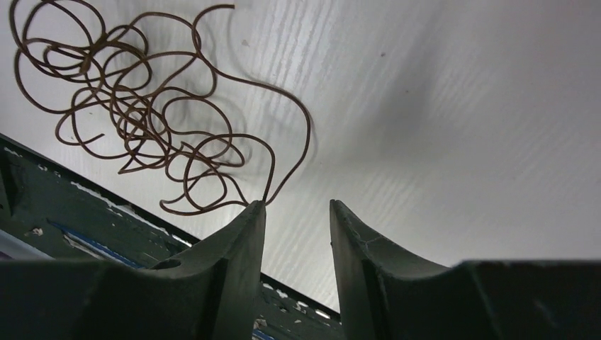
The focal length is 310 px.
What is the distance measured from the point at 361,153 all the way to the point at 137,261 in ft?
0.74

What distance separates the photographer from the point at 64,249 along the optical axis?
0.29m

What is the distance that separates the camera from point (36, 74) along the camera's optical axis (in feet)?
0.70

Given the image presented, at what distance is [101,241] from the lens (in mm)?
276

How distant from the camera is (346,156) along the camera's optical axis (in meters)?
0.17

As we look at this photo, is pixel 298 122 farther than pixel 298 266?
No

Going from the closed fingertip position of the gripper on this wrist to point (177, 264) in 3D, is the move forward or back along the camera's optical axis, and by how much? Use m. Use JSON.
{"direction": "back", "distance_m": 0.077}

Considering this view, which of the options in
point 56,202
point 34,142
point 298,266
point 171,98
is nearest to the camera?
point 171,98

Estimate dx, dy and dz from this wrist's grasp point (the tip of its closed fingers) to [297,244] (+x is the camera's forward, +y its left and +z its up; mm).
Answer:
(59, 0, -33)

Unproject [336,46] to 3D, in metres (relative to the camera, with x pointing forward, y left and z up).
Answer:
(0.146, -0.018, 0.060)

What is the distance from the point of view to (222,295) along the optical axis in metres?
0.07

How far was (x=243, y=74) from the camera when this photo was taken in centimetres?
16.6

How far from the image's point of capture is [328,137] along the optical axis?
0.17 m

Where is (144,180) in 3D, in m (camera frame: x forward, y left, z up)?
(0.227, 0.114, -0.007)

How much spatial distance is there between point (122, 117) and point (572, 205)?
251 millimetres

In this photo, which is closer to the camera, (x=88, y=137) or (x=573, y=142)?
(x=573, y=142)

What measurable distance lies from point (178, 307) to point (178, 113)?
0.16 m

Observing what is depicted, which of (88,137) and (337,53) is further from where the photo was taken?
(88,137)

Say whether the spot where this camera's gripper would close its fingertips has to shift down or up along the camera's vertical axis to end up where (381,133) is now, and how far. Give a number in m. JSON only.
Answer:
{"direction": "up", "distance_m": 0.036}

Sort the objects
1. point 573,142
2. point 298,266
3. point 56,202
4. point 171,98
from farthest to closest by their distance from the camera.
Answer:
1. point 56,202
2. point 298,266
3. point 171,98
4. point 573,142

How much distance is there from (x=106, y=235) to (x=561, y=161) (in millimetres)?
324

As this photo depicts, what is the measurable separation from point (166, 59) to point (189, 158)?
0.199ft

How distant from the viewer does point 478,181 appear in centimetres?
15.3

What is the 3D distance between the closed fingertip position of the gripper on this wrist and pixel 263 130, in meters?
0.05

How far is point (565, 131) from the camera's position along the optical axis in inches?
5.22

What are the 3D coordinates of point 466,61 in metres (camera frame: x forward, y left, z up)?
(0.132, -0.073, 0.048)

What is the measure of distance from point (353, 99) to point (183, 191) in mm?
137
